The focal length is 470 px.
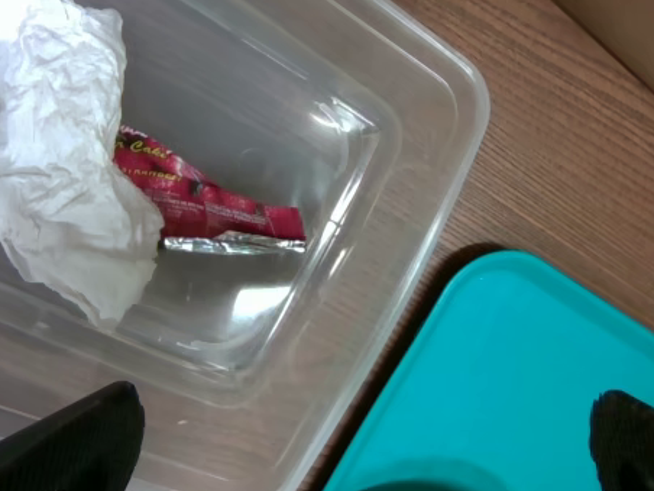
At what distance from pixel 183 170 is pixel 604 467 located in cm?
20.4

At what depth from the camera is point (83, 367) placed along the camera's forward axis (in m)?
0.256

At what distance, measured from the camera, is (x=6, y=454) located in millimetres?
68

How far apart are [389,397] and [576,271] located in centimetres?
15.4

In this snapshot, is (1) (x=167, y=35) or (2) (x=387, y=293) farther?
(1) (x=167, y=35)

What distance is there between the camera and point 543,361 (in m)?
0.310

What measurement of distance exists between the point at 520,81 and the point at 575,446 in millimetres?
259

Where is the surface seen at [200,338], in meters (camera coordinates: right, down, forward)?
(-0.069, 0.051, 0.265)

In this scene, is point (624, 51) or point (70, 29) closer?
point (70, 29)

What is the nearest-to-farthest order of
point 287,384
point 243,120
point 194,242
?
1. point 194,242
2. point 243,120
3. point 287,384

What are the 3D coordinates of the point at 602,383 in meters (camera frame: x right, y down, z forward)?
(0.199, 0.100, 0.322)

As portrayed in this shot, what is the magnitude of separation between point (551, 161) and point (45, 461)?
0.304m

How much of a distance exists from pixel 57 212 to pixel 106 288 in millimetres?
40

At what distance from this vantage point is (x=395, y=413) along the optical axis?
293 millimetres

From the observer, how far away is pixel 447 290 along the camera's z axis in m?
0.276

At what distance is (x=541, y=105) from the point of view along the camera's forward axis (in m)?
0.288

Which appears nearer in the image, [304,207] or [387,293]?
[387,293]

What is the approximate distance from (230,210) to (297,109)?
75mm

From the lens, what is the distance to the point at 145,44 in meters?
0.241

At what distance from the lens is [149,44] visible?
0.793 ft

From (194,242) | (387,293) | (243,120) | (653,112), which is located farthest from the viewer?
(653,112)

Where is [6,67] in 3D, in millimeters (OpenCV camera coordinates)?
(-137, -77, 213)

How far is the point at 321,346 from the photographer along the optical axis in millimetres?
280
